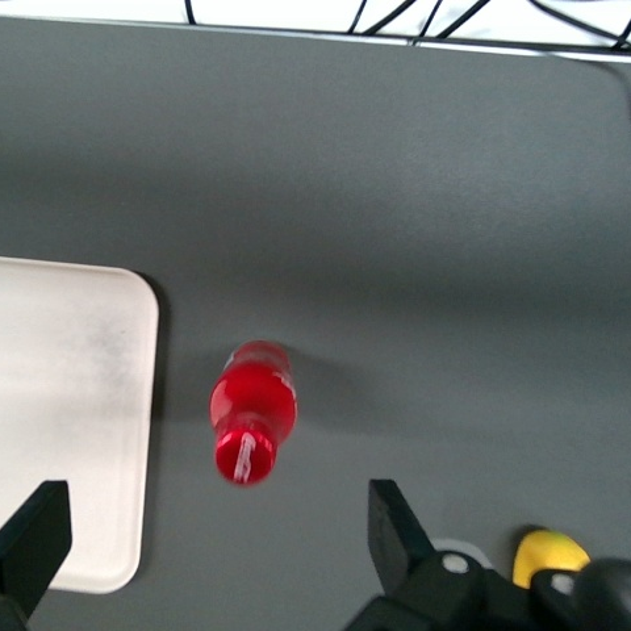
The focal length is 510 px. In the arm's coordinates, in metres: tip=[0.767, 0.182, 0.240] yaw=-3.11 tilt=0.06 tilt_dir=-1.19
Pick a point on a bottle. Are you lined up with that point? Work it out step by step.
Bottle: pixel (253, 400)
Going straight down, the gripper lands at: (228, 419)
Gap right in the image ≈ 0.011 m
Gap up in the image ≈ 0.004 m
Image right, in the arm's axes = (cos(yaw), sin(yaw)) = (cos(-3.11), sin(-3.11)) = (-1.000, -0.032)
Image up, in the arm's axes = (-sin(yaw), cos(yaw)) = (0.032, -1.000)
Move = gap right × image right + gap up × image up = 0.011 × (-1.000, -0.032) + 0.004 × (0.032, -1.000) = (-0.011, -0.004) m
New position = tip + move = (0.767, 0.182) + (-0.011, -0.004) = (0.756, 0.178) m
Length of the move = √((-0.011)² + (-0.004)²) = 0.012 m
Lined up (within 0.02 m)? 0.012 < 0.02, so yes
